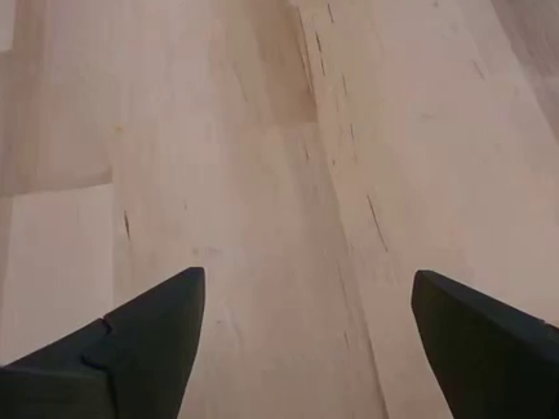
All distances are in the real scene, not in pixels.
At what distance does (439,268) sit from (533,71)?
12.3 cm

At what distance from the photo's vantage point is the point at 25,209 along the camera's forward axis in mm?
169

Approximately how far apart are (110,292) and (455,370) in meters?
0.123

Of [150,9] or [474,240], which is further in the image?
[150,9]

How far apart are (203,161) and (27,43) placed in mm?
110

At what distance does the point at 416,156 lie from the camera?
190mm

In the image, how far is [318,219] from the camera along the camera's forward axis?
0.175 meters

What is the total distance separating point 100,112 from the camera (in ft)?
0.622

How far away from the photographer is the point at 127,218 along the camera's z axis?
170mm

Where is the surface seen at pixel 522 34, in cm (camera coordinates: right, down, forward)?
(13.0, -9.4, 22.4)

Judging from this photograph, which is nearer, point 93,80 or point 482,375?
point 482,375

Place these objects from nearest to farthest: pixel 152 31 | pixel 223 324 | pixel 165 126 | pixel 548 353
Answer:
pixel 548 353 → pixel 223 324 → pixel 165 126 → pixel 152 31

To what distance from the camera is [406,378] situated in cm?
15.2

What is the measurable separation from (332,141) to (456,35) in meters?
0.097

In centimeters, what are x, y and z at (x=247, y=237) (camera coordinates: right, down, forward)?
(-1.3, 1.1, 17.0)

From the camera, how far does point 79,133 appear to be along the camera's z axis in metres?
0.185

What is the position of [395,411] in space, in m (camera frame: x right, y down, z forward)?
(0.041, 0.072, 0.147)

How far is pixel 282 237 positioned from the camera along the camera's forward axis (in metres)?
0.171

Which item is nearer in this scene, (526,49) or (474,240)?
(474,240)

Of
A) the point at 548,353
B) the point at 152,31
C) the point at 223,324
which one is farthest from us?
the point at 152,31

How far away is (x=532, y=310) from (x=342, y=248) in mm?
78

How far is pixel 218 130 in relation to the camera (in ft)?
0.621

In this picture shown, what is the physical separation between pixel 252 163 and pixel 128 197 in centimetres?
5.4
